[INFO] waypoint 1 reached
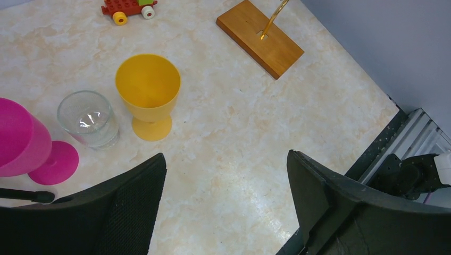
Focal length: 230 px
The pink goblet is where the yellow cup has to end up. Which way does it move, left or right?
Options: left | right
left

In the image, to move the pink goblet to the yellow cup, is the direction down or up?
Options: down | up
up

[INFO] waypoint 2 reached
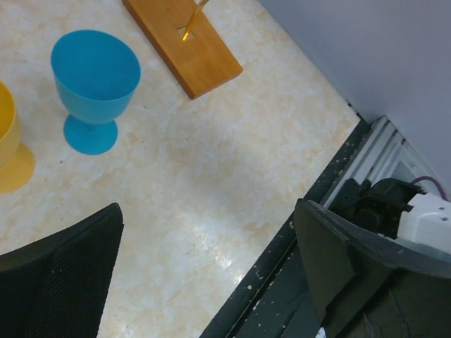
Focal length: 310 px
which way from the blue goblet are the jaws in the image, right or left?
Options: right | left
right

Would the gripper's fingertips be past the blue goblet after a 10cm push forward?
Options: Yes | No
No

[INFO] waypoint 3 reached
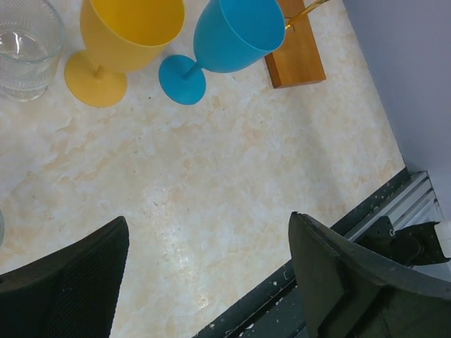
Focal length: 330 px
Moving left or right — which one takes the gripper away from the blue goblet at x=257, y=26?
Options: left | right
left

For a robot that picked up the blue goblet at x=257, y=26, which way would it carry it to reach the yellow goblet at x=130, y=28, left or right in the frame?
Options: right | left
left

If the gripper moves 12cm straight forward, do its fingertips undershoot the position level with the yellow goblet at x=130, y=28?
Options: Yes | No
Yes

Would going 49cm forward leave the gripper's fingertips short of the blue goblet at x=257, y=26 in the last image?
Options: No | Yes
No

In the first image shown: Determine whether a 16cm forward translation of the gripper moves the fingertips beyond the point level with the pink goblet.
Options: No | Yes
Yes

